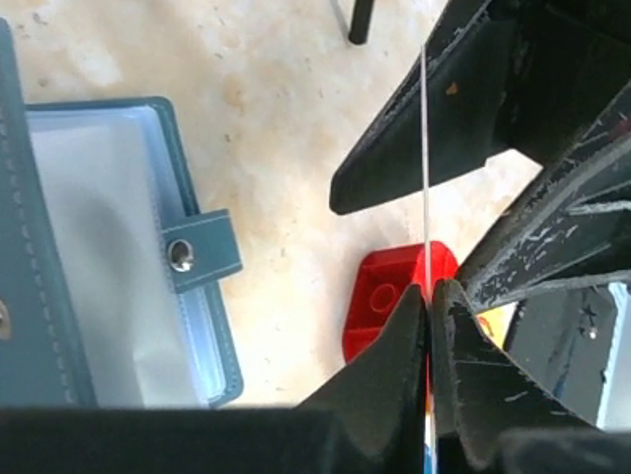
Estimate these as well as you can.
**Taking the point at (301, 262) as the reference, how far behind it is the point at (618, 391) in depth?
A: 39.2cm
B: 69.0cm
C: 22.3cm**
C

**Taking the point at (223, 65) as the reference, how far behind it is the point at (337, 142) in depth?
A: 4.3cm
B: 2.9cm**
A

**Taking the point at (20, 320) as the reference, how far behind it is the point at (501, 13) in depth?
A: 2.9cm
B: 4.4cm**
A

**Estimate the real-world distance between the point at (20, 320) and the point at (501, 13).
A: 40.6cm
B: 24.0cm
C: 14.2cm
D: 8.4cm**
C

